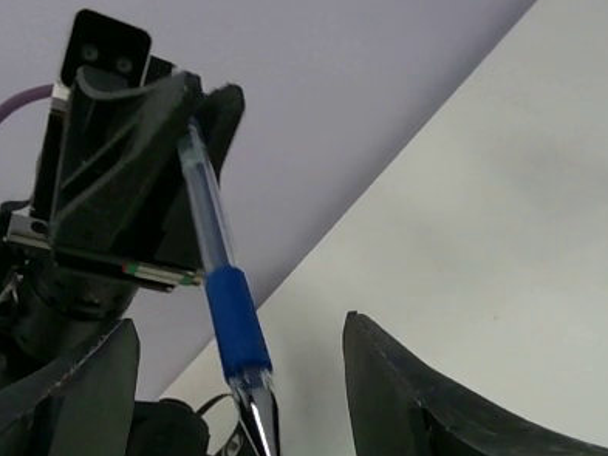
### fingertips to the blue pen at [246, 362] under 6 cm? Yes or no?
Yes.

